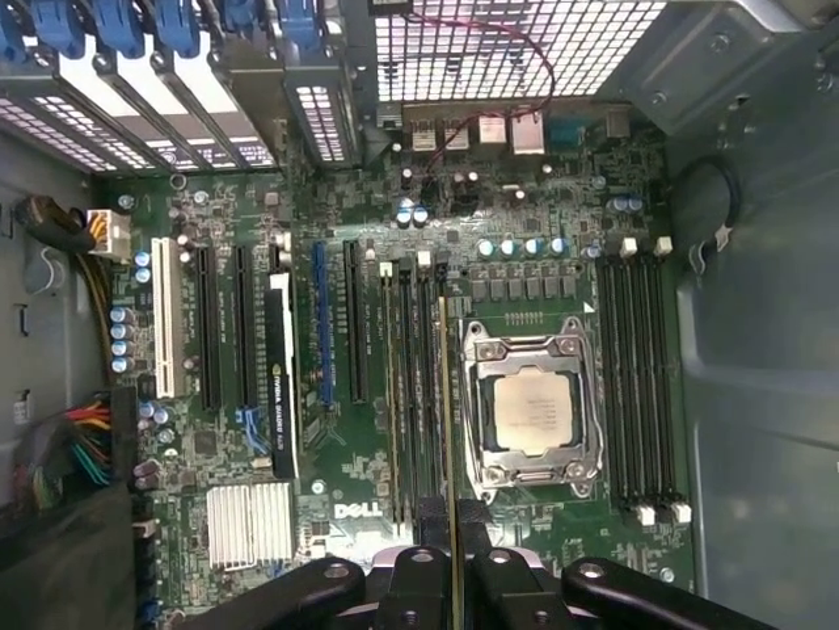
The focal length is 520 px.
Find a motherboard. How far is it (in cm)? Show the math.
Position in the image: (350, 347)
Opposite edges: (138, 397), (677, 359)
Size in the image = √((677 − 138)² + (397 − 359)²) = 540 px
Physical size ≈ 30.5 cm
Distance from the camera = focal length × physical size / size in the image = 520 × 30.5 / 540 = 29.4 cm
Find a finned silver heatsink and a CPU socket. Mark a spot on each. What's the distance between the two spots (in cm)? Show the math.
Finned silver heatsink: pixel (249, 517), depth ≈ 27.9 cm
CPU socket: pixel (528, 406), depth ≈ 28.9 cm
Offset in the image plane ≈ 16.3 cm
Depth offset = 28.9 − 27.9 = 1.0 cm
Distance = √(offset in the image plane² + depth offset²) = √(16.3² + 1.0²) = 16.3 cm
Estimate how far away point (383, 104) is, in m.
0.263
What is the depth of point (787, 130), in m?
0.215
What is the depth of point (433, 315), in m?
0.296
